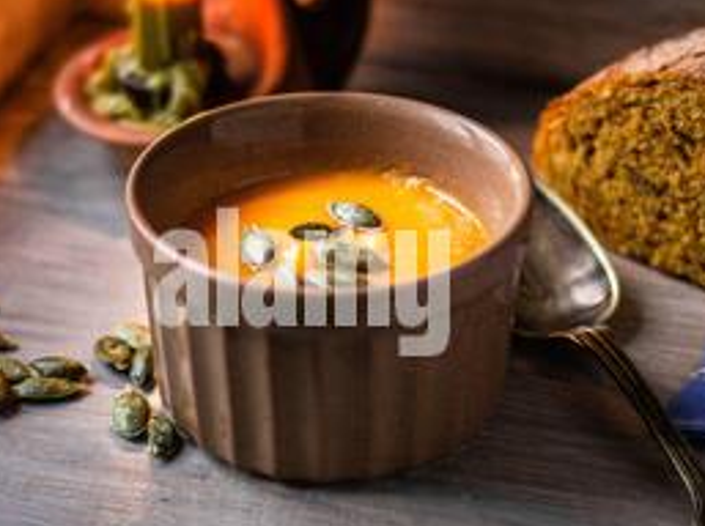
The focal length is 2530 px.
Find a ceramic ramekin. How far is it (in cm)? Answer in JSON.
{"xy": [330, 362], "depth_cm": 58.4}
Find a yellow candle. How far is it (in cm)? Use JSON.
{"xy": [165, 6], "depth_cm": 70.7}
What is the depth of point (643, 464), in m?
0.612
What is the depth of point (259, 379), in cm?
59.1
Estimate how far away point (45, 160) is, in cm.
73.8
